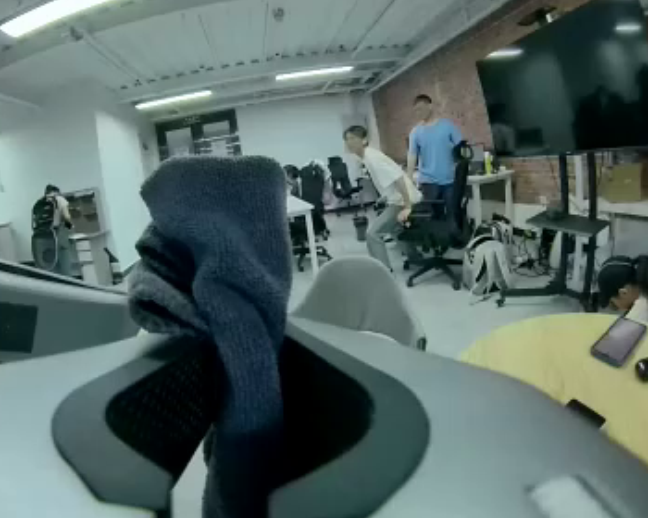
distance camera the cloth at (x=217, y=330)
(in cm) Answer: About 8.5 centimeters.
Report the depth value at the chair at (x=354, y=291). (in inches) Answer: 40.4 inches.
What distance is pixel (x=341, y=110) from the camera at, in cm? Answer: Roughly 440.8 centimeters from the viewpoint.
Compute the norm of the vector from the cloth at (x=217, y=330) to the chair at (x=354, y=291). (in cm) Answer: About 95.6 centimeters, straight-line.
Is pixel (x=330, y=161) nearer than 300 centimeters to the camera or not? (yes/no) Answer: No
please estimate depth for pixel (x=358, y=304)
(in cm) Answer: Roughly 103.1 centimeters.
